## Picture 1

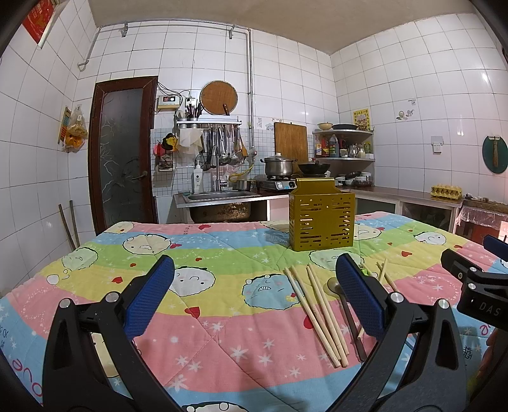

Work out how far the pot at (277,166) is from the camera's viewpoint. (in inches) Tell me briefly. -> Roughly 62.5 inches.
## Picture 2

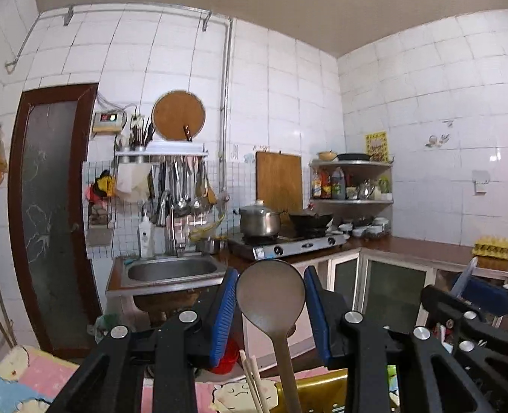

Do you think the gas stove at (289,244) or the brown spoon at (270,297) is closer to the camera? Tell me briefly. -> The brown spoon is closer to the camera.
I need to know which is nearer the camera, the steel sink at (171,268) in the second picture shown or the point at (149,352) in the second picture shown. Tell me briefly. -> That's the point at (149,352) in the second picture shown.
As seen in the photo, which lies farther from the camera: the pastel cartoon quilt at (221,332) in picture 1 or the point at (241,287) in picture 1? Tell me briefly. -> The point at (241,287) in picture 1 is further away.
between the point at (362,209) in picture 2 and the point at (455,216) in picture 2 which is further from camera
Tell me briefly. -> Probably the point at (362,209) in picture 2.
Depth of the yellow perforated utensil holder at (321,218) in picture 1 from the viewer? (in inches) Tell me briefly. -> Roughly 16.6 inches.
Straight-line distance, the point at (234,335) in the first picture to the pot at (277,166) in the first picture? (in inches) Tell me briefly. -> ~58.5 inches
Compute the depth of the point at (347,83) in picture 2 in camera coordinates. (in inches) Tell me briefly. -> About 83.5 inches from the camera.
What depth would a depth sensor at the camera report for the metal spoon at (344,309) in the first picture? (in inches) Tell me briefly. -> The metal spoon at (344,309) in the first picture sits about 8.4 inches away.
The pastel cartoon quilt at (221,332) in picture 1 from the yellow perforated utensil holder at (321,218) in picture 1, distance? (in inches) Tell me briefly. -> My estimate is 12.5 inches.
